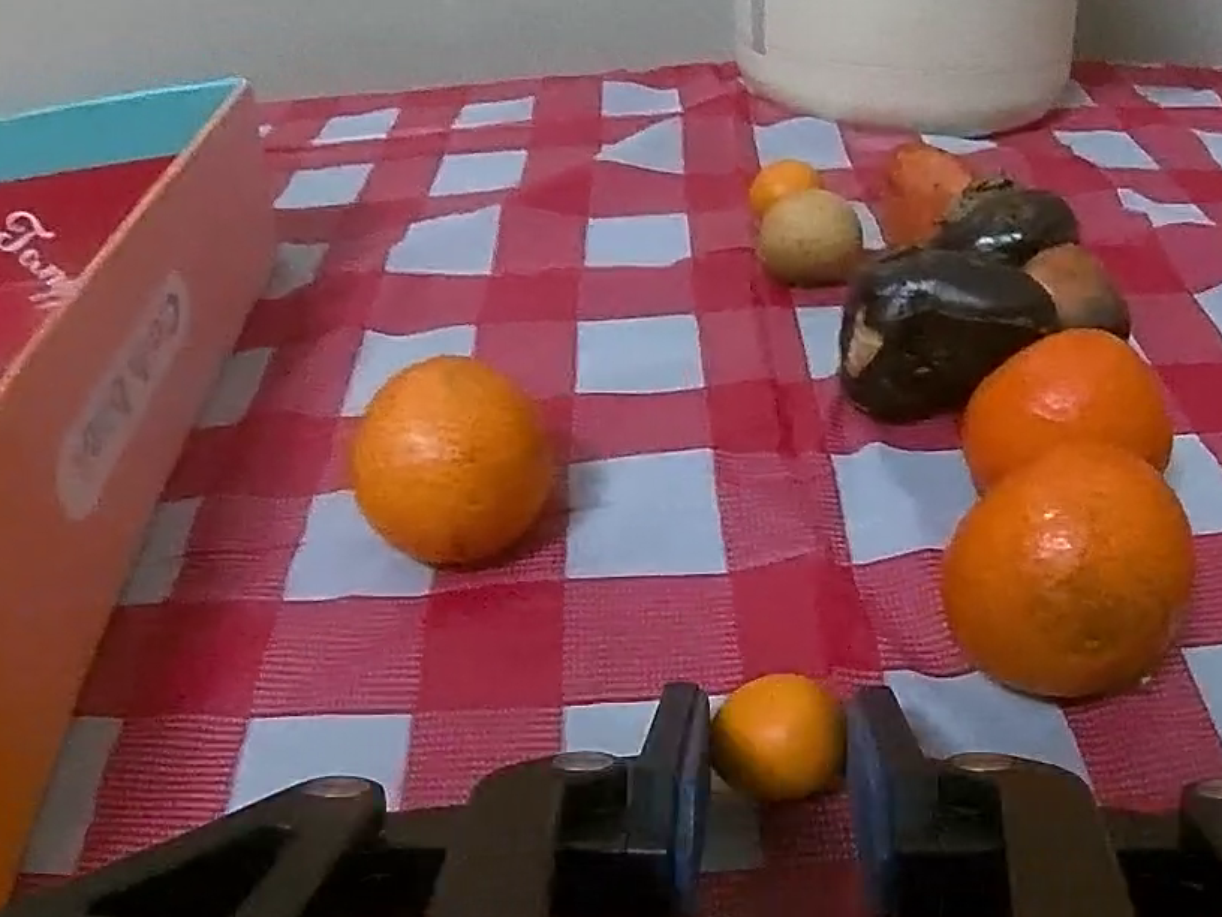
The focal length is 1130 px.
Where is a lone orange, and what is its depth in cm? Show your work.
Location: (451, 459)
Endpoints: (376, 393), (529, 535)
Size in the image = √((529 − 376)² + (535 − 393)²) = 209 px
Physical size ≈ 3.9 cm
Distance from the camera = focal length × physical size / size in the image = 1130 × 3.9 / 209 = 21.1 cm
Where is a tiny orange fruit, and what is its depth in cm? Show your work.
Location: (776, 734)
Endpoints: (779, 673), (779, 803)
Size in the image = 803 − 673 = 130 px
Physical size ≈ 2.0 cm
Distance from the camera = focal length × physical size / size in the image = 1130 × 2.0 / 130 = 17.4 cm
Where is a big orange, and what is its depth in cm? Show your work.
Location: (1068, 568)
Endpoints: (1012, 689), (1132, 451)
Size in the image = √((1132 − 1012)² + (689 − 451)²) = 267 px
Physical size ≈ 4.2 cm
Distance from the camera = focal length × physical size / size in the image = 1130 × 4.2 / 267 = 17.8 cm
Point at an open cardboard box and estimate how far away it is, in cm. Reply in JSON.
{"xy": [30, 547], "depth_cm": 16.2}
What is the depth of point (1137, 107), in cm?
41.9
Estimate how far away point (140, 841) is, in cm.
15.4
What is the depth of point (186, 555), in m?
0.211
